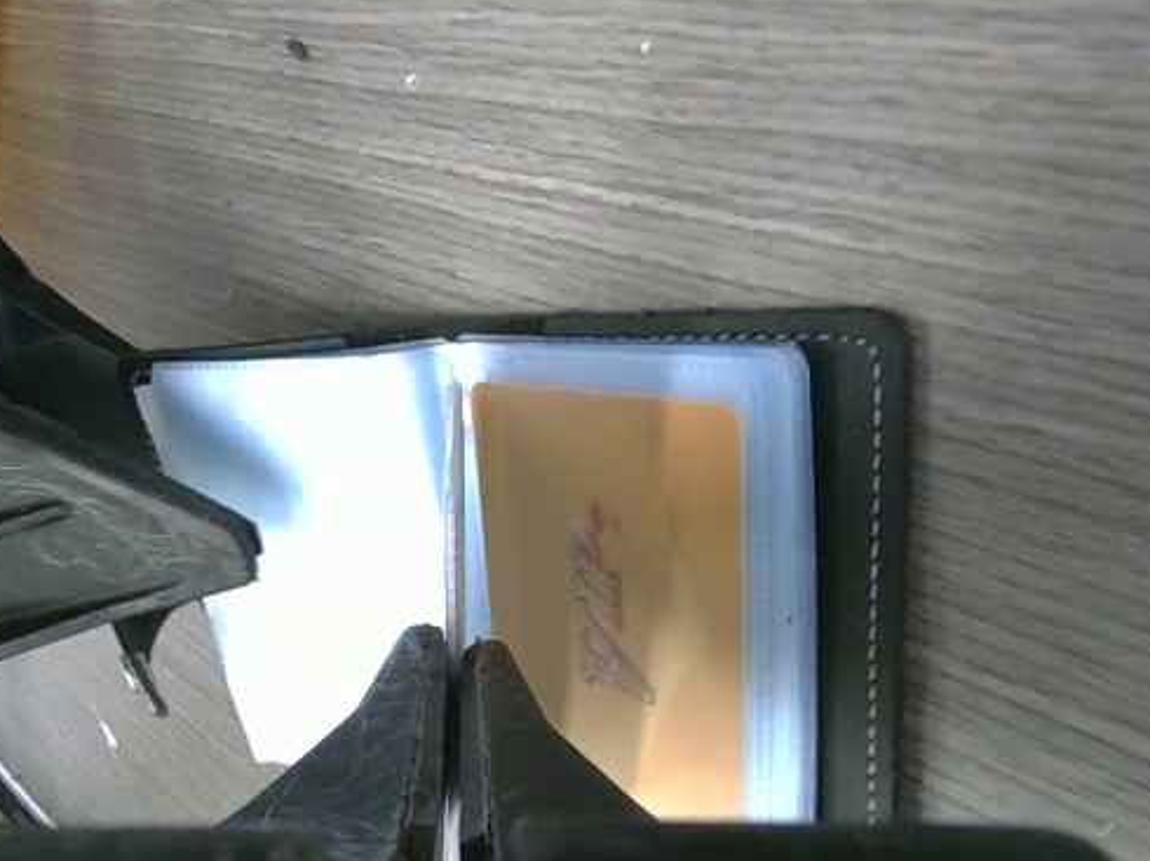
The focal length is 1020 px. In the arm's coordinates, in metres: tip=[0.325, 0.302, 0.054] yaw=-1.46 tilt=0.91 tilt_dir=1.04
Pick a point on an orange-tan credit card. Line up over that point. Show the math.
Orange-tan credit card: pixel (606, 468)
Where the gripper would land: (607, 581)
Gap right in the picture ≈ -0.002 m
Gap up in the picture ≈ 0.020 m
Picture right, in the arm's axes = (cos(yaw), sin(yaw)) = (cos(-1.46), sin(-1.46)) = (0.111, -0.994)
Picture up, in the arm's axes = (-sin(yaw), cos(yaw)) = (0.994, 0.111)
Move = gap right × picture right + gap up × picture up = -0.002 × (0.111, -0.994) + 0.020 × (0.994, 0.111) = (0.020, 0.004) m
Target = tip + move = (0.325, 0.302) + (0.020, 0.004) = (0.345, 0.306) m
Length of the move = √(0.020² + 0.004²) = 0.02040 m
Lined up to begin with (within 0.02 m)? 0.02040 ≥ 0.02, so no
